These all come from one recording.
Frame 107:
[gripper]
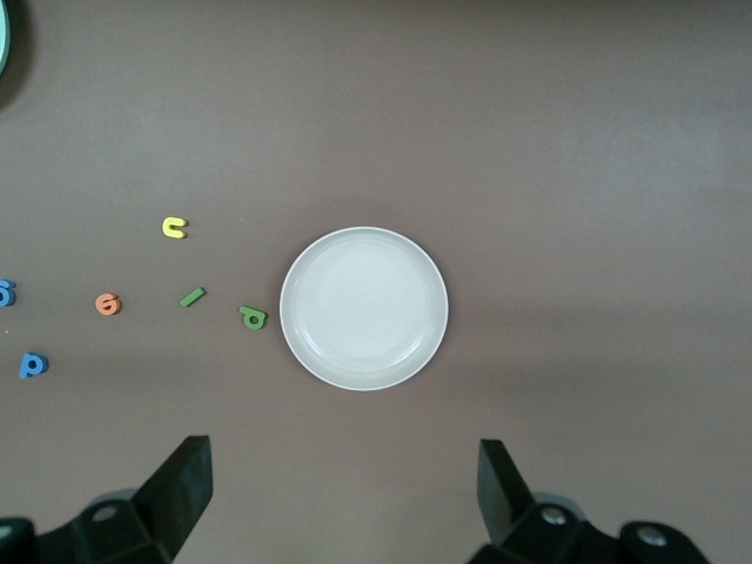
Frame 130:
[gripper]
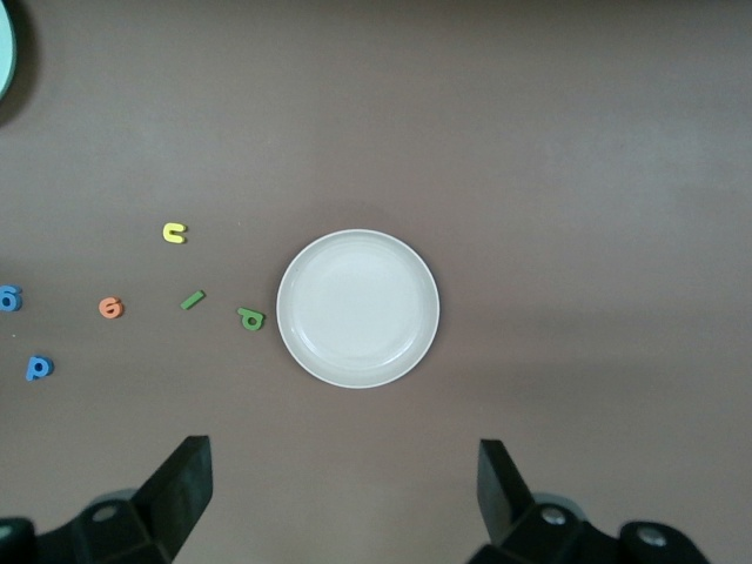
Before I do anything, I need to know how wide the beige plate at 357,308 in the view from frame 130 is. 202 mm
